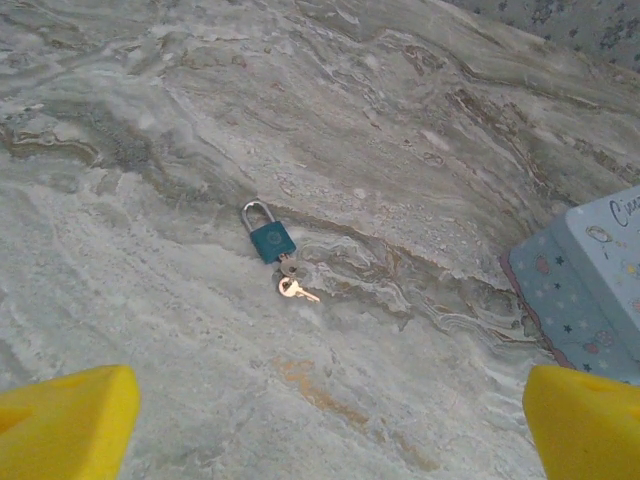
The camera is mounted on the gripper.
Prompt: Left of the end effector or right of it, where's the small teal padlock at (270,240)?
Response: left

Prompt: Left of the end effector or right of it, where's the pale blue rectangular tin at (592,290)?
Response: right

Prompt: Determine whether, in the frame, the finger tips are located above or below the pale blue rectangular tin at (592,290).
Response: below

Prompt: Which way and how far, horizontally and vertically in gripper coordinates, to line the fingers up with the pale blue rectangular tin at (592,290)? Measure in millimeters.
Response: 181 millimeters to the right; 75 millimeters down

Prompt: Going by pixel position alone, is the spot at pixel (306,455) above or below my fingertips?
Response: below

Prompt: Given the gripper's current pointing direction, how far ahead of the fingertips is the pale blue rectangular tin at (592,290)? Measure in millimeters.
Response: approximately 160 millimeters

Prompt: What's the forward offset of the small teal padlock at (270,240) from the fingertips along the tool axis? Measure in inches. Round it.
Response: approximately 7 inches

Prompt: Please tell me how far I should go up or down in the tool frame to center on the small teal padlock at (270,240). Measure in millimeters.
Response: 47 millimeters down

